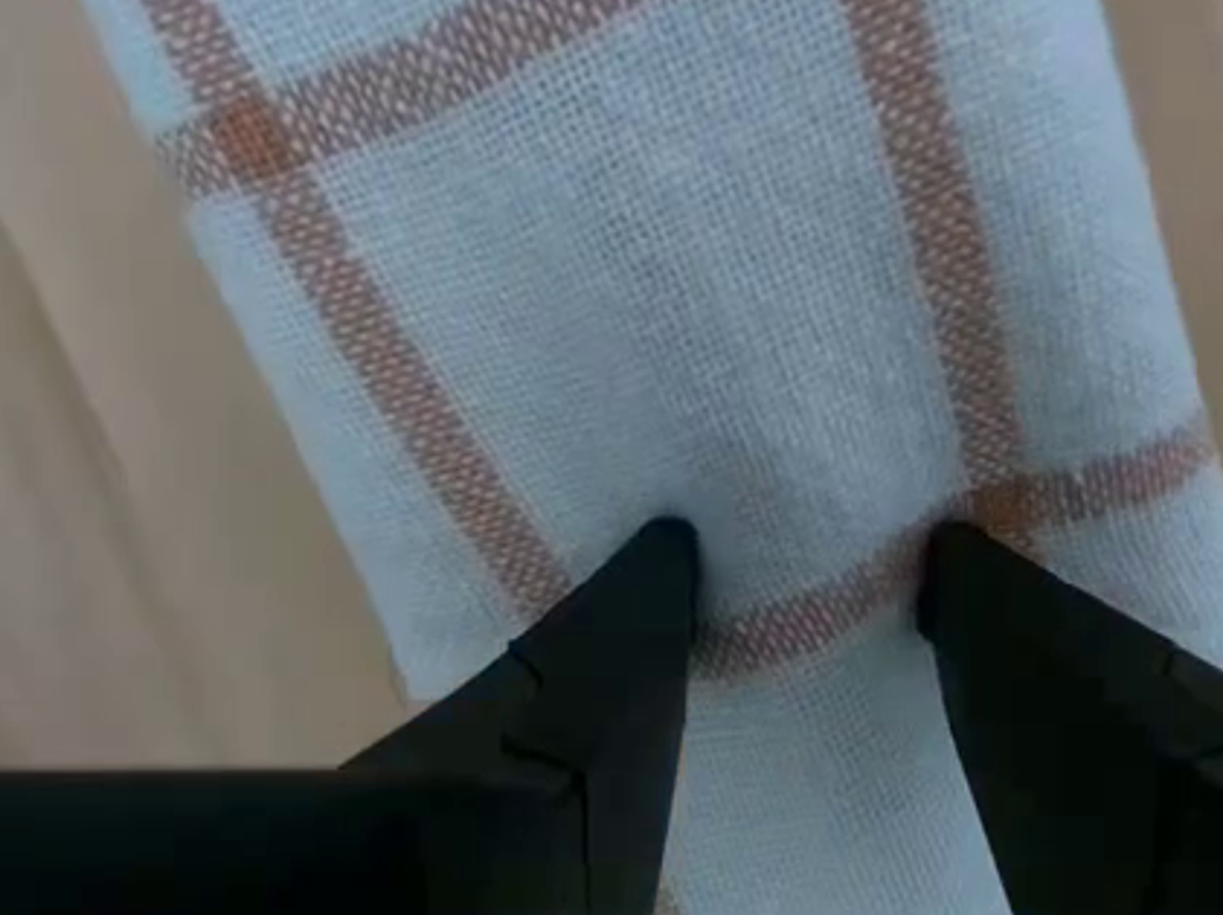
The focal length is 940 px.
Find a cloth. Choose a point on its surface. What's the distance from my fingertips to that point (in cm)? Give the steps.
Where the fingertips would meet: pixel (816, 573), depth ≈ 10.9 cm
Cloth: pixel (657, 167), depth ≈ 9.1 cm
Ahead = object depth - fingertip depth = 9.1 - 10.9 = -1.8 cm
Right of the fingertips ≈ -1.7 cm
Down from the fingertips ≈ -4.2 cm
Straight-line distance = √(ahead² + right² + down²) = √((-1.8)² + (-1.7)² + (-4.2)²) = 4.9 cm
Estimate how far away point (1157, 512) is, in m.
0.098
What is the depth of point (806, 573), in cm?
10.3
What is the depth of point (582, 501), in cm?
10.2
